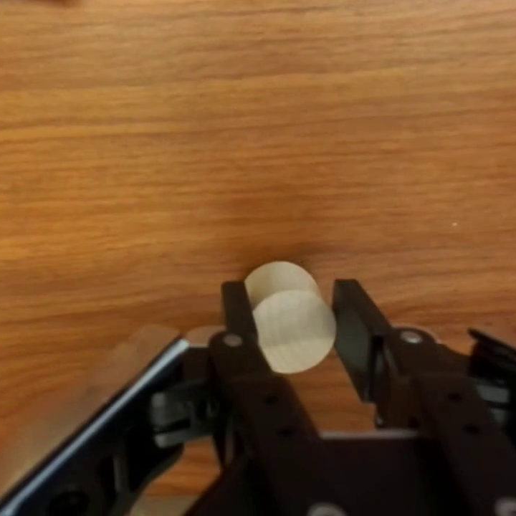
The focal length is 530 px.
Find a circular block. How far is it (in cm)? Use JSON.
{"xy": [294, 329], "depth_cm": 16.4}
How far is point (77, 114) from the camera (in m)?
0.186
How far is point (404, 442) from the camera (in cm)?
9.1
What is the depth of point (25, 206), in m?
0.196
